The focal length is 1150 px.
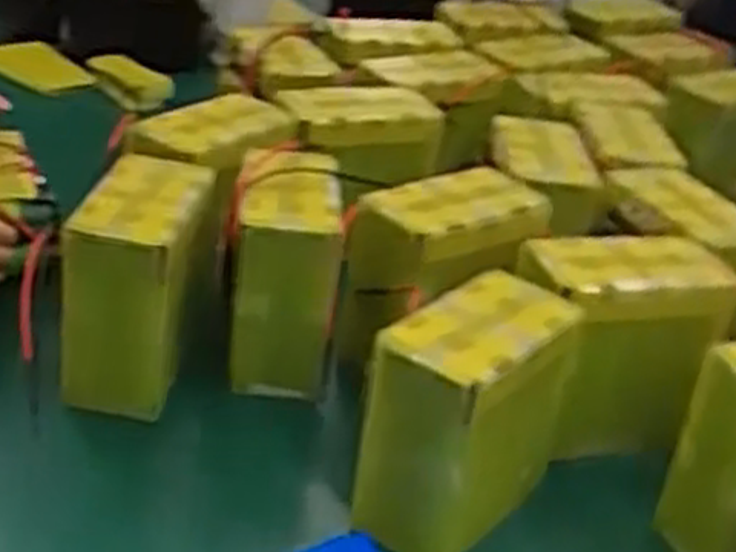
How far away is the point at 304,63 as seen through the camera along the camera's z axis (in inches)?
42.20

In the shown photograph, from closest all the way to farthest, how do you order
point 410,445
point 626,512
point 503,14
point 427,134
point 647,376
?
point 410,445 → point 626,512 → point 647,376 → point 427,134 → point 503,14

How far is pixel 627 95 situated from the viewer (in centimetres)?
114.4

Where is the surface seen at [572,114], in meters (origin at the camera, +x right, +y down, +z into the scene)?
(0.202, -0.160, 1.158)

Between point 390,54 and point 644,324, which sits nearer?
point 644,324

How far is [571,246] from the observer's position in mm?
854

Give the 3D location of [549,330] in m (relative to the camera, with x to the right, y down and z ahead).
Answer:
(0.111, 0.034, 0.716)

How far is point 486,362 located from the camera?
0.70m

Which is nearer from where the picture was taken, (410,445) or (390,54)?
(410,445)

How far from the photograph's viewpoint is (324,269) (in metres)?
0.82

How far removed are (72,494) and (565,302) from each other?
0.35m

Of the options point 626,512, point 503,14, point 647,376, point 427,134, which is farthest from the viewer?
point 503,14

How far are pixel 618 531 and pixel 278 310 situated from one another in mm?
281

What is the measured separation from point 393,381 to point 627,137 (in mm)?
512

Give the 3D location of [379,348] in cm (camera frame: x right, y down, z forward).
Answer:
(0.7, 4.3, 68.8)

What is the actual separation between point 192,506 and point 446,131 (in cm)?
48.9

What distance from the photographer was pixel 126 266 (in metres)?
0.76

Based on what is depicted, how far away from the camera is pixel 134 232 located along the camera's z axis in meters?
0.78

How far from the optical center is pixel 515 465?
0.75 metres

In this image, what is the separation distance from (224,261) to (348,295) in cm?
9.9

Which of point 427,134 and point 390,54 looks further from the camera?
point 390,54

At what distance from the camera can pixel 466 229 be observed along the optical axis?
85.7 cm

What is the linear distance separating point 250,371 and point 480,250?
19.5 centimetres
